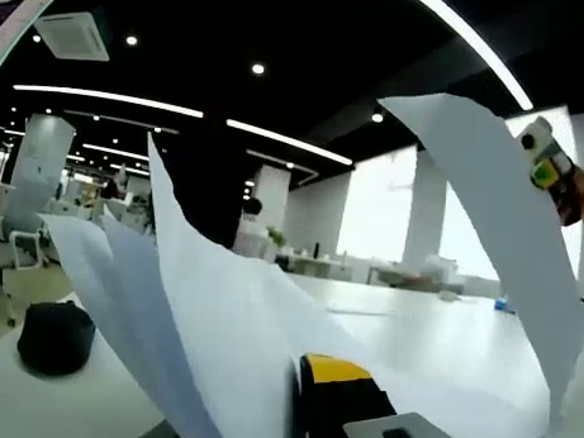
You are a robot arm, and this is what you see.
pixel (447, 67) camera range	210.5 centimetres
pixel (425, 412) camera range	16.4 centimetres
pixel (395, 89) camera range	279.4 centimetres
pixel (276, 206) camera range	637.2 centimetres
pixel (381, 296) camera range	94.8 centimetres
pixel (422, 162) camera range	346.7 centimetres
